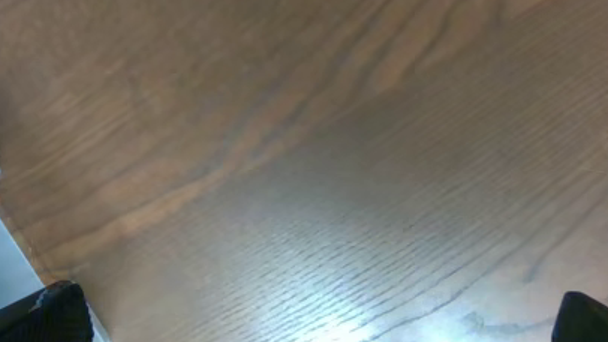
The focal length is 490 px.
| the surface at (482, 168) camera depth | 35.0 centimeters |
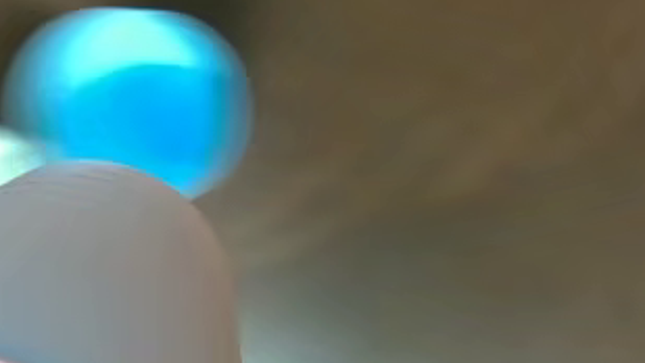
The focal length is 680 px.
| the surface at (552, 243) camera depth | 34.1 centimeters |
